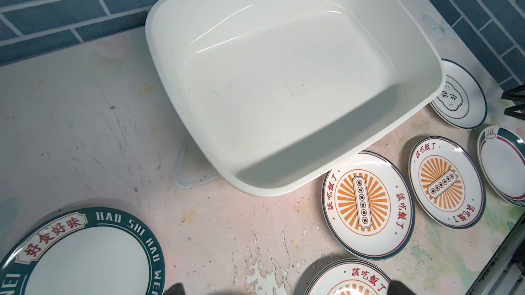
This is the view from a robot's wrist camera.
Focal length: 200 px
Please report the distance between the lens and the lettered plate at (367,200). (in cm) Round it. Just the number.
=> 38
lateral offset of the lettered plate at (367,200) from the gripper fingers? (in cm) Round it. Just the number. Count left as positive.
=> -15
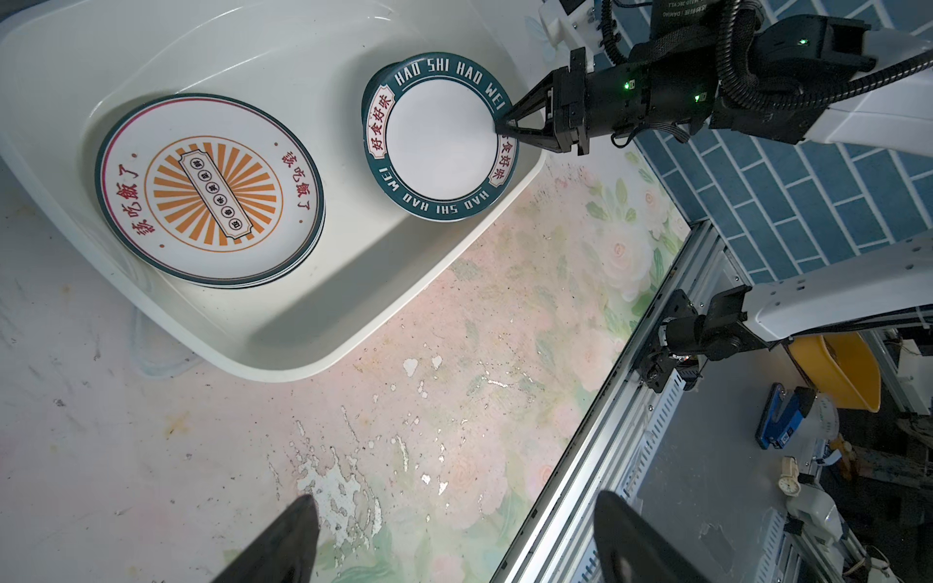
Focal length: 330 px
Please report the distance between the lens and the teal-lettered plate at (439,156). (in cm) Round it. Just the number.
=> 40
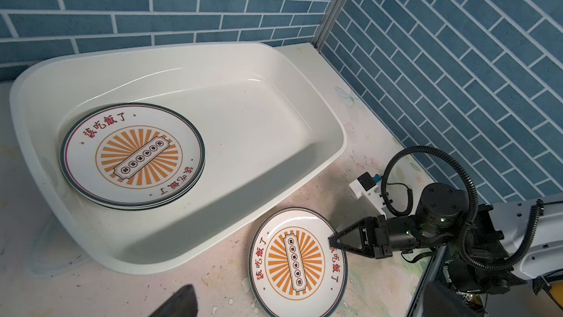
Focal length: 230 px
Please report the distance between the lens and the thin-ringed plate at (297,270). (in cm) Round it. Just the number.
=> 40
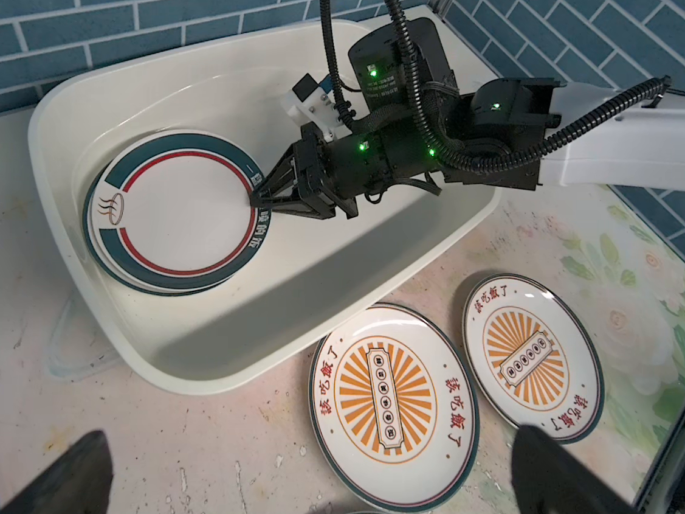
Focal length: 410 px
Please report the distance between the lens and the top plate at (176,230). (in cm) Round it. Just the number.
=> 42
